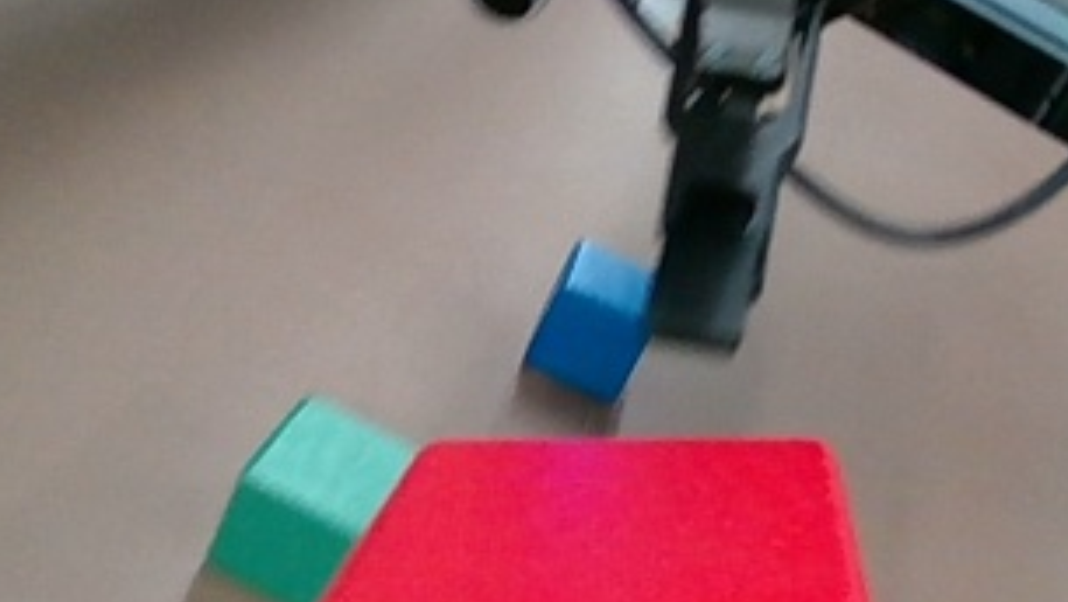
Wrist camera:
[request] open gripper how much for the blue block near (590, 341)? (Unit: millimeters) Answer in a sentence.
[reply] The span of the blue block near (590, 341) from edge to edge is 48 millimeters.
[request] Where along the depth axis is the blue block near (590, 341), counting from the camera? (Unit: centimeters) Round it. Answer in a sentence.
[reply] The camera sees the blue block near (590, 341) at a depth of 65 centimeters.
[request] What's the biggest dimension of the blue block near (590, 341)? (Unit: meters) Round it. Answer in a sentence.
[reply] The true length of the blue block near (590, 341), not its pixel size, is 0.07 meters.
